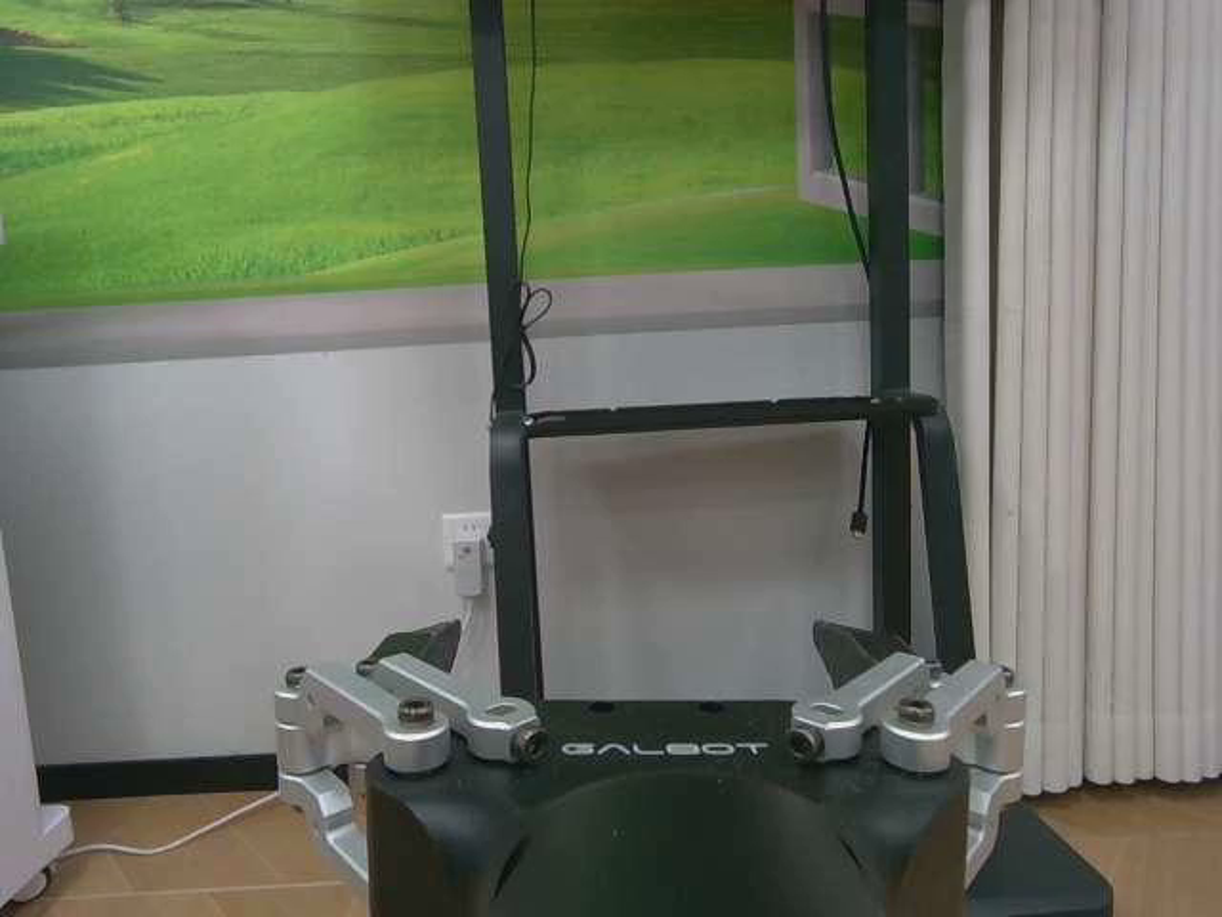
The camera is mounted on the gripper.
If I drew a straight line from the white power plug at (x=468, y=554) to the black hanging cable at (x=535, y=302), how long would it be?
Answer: around 393 mm
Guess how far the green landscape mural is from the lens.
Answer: around 1084 mm
